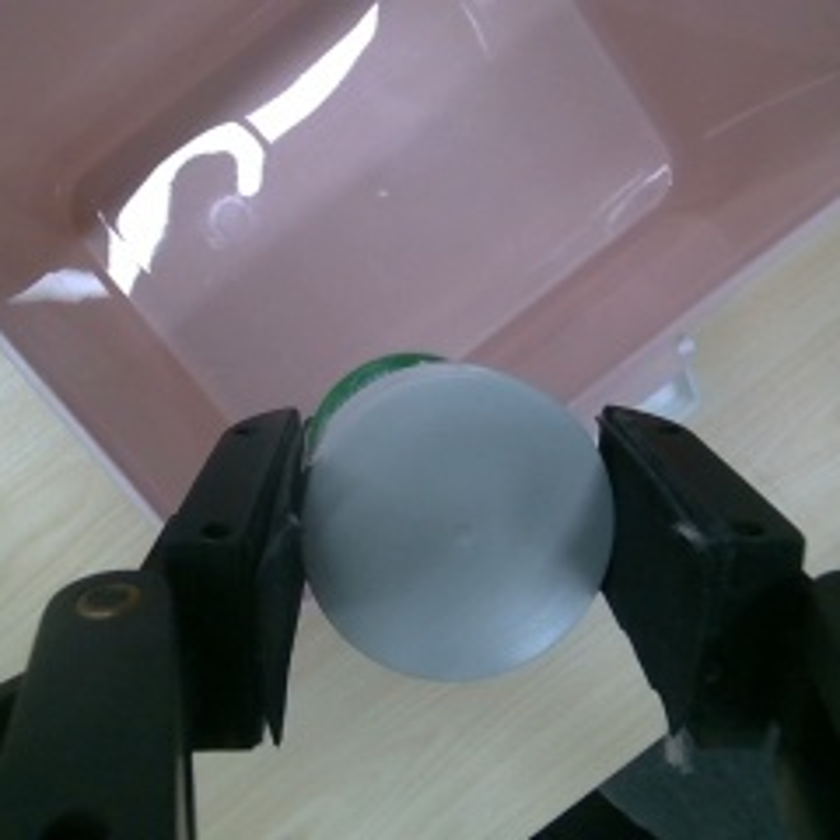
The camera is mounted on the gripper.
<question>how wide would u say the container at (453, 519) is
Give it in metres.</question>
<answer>0.038</answer>
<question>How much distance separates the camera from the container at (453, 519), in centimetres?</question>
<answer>9.4</answer>
